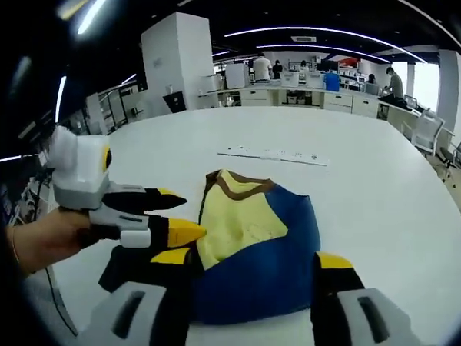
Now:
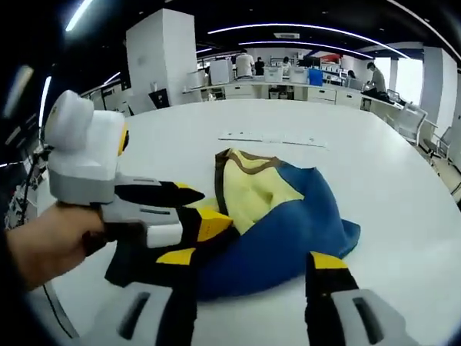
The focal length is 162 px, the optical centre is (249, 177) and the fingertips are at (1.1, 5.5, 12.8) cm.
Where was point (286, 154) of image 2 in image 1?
[281, 175]
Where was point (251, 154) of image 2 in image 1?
[243, 176]
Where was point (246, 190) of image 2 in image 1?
[226, 219]
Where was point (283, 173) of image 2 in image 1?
[272, 200]
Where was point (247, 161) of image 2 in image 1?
[237, 183]
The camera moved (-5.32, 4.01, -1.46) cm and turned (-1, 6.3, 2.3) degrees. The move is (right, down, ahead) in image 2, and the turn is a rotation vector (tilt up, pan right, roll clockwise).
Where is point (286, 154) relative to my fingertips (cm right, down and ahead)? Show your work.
In image 1: (281, 175)
Lens distortion: small
Without the rotation = (281, 175) rotated by (1, -6.3, -2.3) degrees = (263, 171)
Shift in x = 263 - 286 = -23 px
Pixels from centre = 263 - 249 = 14 px
Depth = (focal length × move right - pixels from centre × move ahead) / shift = (162 × (-5.32) - 14 × (-1.46)) / (-23) = (-861.84 - (-20.44)) / (-23) = -841.4 / (-23) = 36.6 cm
Right of the camera ≈ 8.6 cm
Down from the camera ≈ -5.2 cm
Offset = (right, down, depth) - fingertips = (8.6, -5.2, 36.6) - (1.1, 5.5, 12.8) = (7.5, -10.7, 23.8) cm
If I closed now, would that point be between the fingertips? no
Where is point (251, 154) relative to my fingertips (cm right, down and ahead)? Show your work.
In image 1: (243, 176)
Lens distortion: small
Without the rotation = (243, 176) rotated by (1, -6.3, -2.3) degrees = (225, 174)
Shift in x = 225 - 251 = -26 px
Pixels from centre = 225 - 249 = -24 px
Depth = (focal length × move right - pixels from centre × move ahead) / shift = (162 × (-5.32) - (-24) × (-1.46)) / (-26) = (-861.84 - 35.04) / (-26) = -896.88 / (-26) = 34.5 cm
Right of the camera = (x - centre x) × depth / focal length = (251 - 249) × 34.5 / 162 = 0.4 cm
Down from the camera = (y - centre y) × depth / focal length = (154 - 177) × 34.5 / 162 = -4.9 cm
Offset = (right, down, depth) - fingertips = (0.4, -4.9, 34.5) - (1.1, 5.5, 12.8) = (-0.7, -10.4, 21.7) cm
If I closed now, would that point be between the fingertips? no
